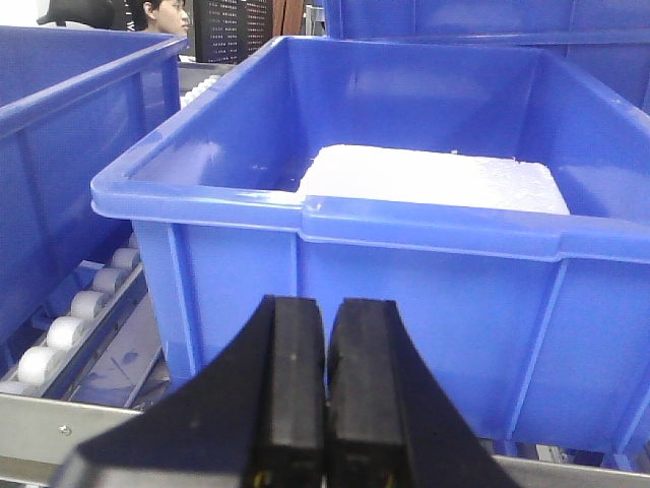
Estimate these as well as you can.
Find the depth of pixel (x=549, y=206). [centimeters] 43.9 centimeters from the camera.
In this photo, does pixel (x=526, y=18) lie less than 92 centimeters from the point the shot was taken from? yes
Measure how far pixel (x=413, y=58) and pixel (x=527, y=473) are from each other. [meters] Straight line: 0.505 meters.
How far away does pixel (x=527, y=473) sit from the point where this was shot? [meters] Estimated at 0.280 meters.
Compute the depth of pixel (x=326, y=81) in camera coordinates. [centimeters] It's roughly 67.5 centimeters from the lens.
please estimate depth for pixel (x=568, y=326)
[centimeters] Roughly 27.1 centimeters.
